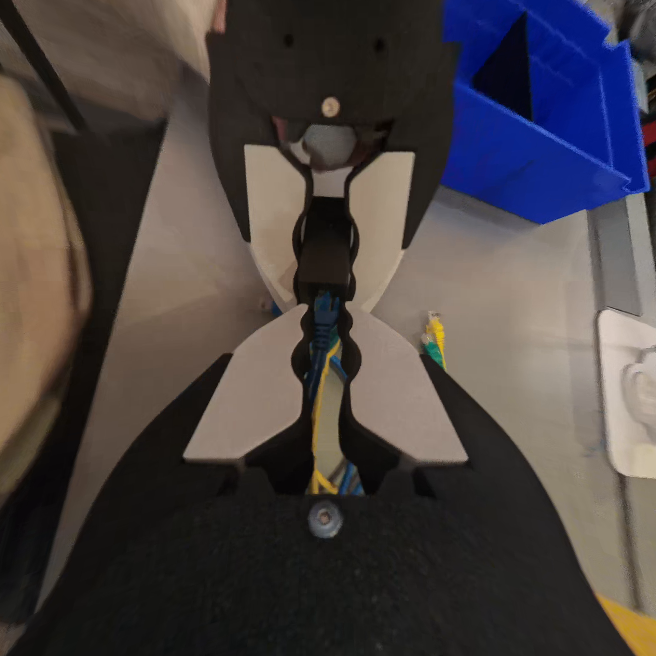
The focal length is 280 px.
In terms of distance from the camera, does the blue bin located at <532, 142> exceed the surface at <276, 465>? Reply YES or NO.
YES
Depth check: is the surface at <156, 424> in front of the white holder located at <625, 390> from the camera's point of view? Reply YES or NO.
YES
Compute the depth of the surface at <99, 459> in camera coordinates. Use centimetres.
18.4 cm
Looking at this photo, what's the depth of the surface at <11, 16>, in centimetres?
40.9 cm
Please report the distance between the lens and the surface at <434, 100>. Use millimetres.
104 mm
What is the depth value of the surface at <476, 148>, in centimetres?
27.5 cm
